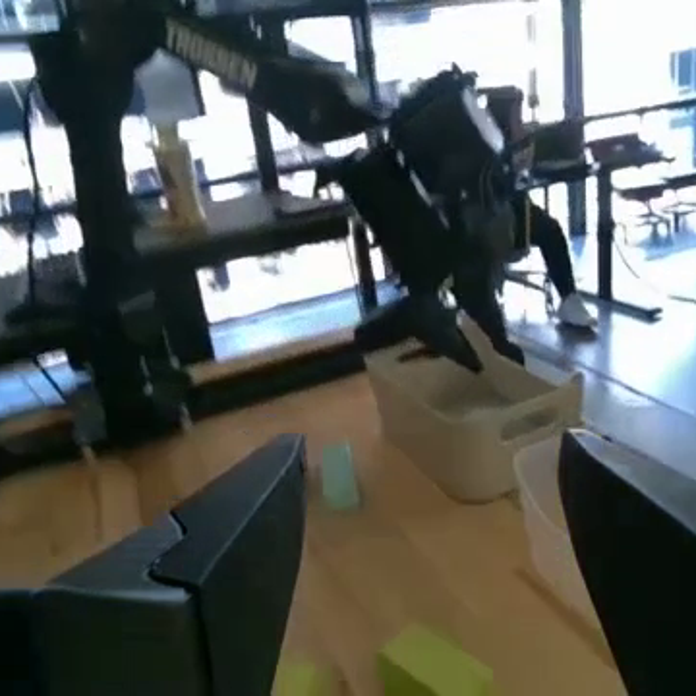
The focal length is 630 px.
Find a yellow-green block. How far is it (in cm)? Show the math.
Location: (428, 667)
Edges: (377, 660), (476, 660)
Size in pixels = 476 − 377 = 99 px
Real size ≈ 5.5 cm
Depth = focal length × real size / size in pixels = 630 × 5.5 / 99 = 35.0 cm
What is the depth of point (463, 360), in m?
0.582
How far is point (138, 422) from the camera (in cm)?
70.1
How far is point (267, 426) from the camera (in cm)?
70.2
